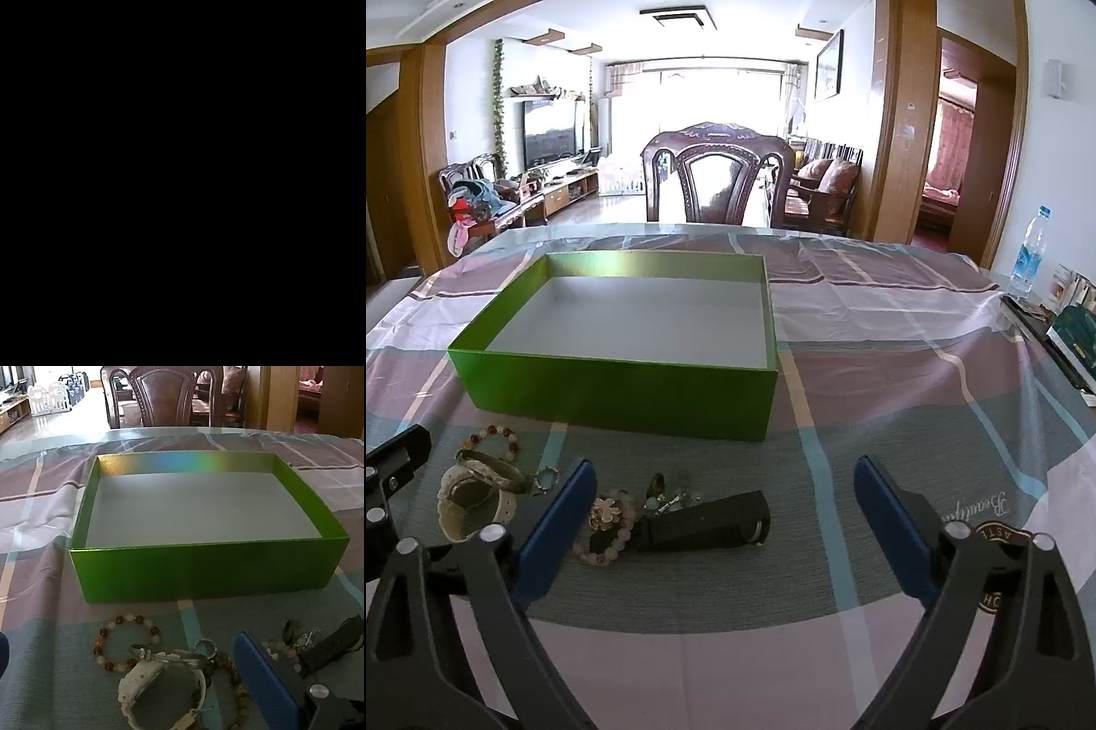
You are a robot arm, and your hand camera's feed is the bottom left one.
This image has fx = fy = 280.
Question: What distance is the spot at column 300, row 602 from the camera at?
Answer: 28.3 cm

Question: Depth-wise, which is further back, the white watch @ column 147, row 680 or the empty green box @ column 210, row 568?
Answer: the empty green box

Question: Camera distance of the spot at column 172, row 613?
Answer: 26.5 cm

Question: The spot at column 211, row 556 or the spot at column 196, row 406, farther from camera?
Answer: the spot at column 196, row 406

Question: What distance separates the black strap @ column 331, row 651 from the camera?
Answer: 20.7 cm

Question: From this vantage point, how far off is the spot at column 81, row 396?
Answer: 432.4 cm

Question: What distance separates the empty green box @ column 210, row 568 from the black strap @ column 331, row 651?
Answer: 13.8 cm

Question: Measure the spot at column 211, row 556 to the white watch @ column 147, row 680, straight line.
Answer: 11.5 cm

